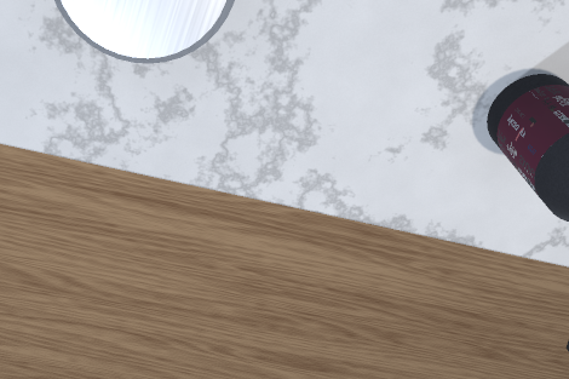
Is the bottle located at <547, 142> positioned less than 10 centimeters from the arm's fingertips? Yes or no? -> no
